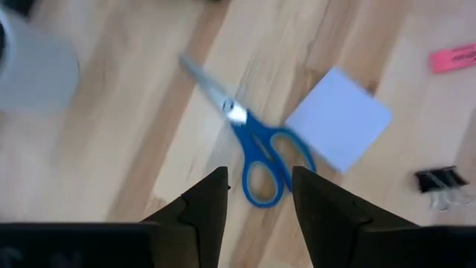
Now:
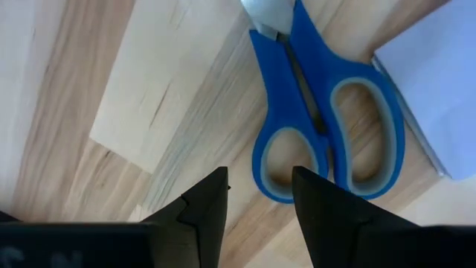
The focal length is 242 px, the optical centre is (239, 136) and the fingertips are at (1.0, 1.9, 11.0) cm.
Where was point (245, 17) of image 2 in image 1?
[226, 122]
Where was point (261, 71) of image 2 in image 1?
[237, 140]
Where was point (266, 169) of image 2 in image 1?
[252, 190]
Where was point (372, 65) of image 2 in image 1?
[286, 128]
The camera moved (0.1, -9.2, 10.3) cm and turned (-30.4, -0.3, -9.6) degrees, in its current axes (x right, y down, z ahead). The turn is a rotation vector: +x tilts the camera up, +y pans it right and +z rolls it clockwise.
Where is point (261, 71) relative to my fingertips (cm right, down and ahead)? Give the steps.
Same point in image 1: (237, 140)
Lens distortion: small
Without the rotation = (237, 140) rotated by (30.4, 0.3, 9.6) degrees = (249, 0)
Disparity in y = 0 − 71 = -71 px
Pixels from centre = 0 − 136 = -136 px
Depth = (focal length × move down − pixels from centre × move ahead) ÷ disparity = (242 × (-9.2) − (-136) × 10.3) ÷ (-71) = (-2226.4 − (-1400.8)) ÷ (-71) = -825.6 ÷ (-71) = 11.6 cm
Right of the camera = (x − centre x) × depth ÷ focal length = (261 − 239) × 11.6 ÷ 242 = 1.1 cm
Down from the camera = (y − centre y) × depth ÷ focal length = (71 − 136) × 11.6 ÷ 242 = -3.1 cm
Offset = (right, down, depth) − fingertips = (1.1, -3.1, 11.6) − (1.0, 1.9, 11.0) = (0.1, -5.0, 0.6) cm
Between the fingers? no
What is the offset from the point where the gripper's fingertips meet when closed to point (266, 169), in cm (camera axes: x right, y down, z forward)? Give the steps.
Same point in image 1: (252, 190)
Lens distortion: small
Without the rotation = (252, 190) rotated by (30.4, 0.3, 9.6) degrees = (255, 60)
Disparity in y = 60 − 169 = -109 px
Pixels from centre = 60 − 136 = -76 px
Depth = (focal length × move down − pixels from centre × move ahead) ÷ disparity = (242 × (-9.2) − (-76) × 10.3) ÷ (-109) = (-2226.4 − (-782.8)) ÷ (-109) = -1443.6 ÷ (-109) = 13.2 cm
Right of the camera = (x − centre x) × depth ÷ focal length = (266 − 239) × 13.2 ÷ 242 = 1.5 cm
Down from the camera = (y − centre y) × depth ÷ focal length = (169 − 136) × 13.2 ÷ 242 = 1.8 cm
Offset = (right, down, depth) − fingertips = (1.5, 1.8, 13.2) − (1.0, 1.9, 11.0) = (0.5, -0.1, 2.2) cm
Between the fingers? no
